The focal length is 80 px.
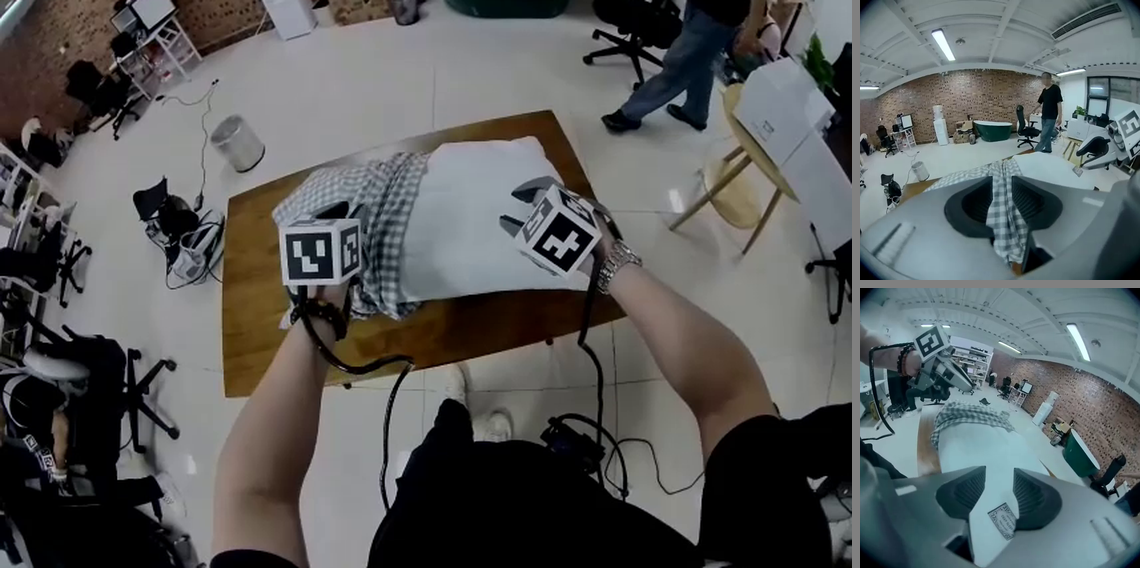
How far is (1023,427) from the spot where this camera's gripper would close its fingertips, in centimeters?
239.4

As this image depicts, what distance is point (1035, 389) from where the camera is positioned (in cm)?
321.9

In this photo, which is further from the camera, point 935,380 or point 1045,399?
point 1045,399

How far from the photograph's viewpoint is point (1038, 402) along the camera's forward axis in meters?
3.13

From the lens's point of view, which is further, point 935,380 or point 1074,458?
point 1074,458

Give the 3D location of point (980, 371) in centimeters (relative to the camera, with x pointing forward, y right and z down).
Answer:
(338.5, -91.6, -261.2)

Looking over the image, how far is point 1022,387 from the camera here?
3.30m

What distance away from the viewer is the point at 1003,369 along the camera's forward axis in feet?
16.64

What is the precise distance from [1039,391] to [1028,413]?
1018 millimetres

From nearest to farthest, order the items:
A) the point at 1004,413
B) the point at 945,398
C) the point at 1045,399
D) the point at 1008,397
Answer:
the point at 945,398
the point at 1004,413
the point at 1045,399
the point at 1008,397

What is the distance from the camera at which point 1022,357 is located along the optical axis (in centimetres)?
364.4

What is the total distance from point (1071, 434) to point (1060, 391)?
159.9 centimetres

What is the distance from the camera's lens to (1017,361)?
3.95m

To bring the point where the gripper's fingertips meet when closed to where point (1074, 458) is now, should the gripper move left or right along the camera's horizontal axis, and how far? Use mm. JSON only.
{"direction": "right", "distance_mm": 1874}

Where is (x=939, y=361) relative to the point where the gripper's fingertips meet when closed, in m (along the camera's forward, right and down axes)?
(0.023, -0.135, -0.201)

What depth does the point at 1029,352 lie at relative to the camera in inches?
128.47

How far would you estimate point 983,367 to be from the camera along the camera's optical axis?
135.15 inches

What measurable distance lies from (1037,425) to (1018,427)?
94.5cm

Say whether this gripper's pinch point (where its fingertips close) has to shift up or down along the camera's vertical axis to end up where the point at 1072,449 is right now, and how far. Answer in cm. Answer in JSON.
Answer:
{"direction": "down", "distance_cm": 50.9}

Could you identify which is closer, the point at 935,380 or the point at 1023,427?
the point at 935,380

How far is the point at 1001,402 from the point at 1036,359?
2.68 m

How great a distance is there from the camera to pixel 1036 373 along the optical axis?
3118mm

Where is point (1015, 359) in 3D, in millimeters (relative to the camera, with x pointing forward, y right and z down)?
(4087, 927, -4136)

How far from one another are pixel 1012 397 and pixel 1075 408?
2682 millimetres

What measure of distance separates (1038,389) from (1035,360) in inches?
60.62

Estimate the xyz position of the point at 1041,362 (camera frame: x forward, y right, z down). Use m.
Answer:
(2.822, 1.802, -2.857)

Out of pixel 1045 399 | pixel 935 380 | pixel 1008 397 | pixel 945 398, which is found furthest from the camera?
pixel 1008 397
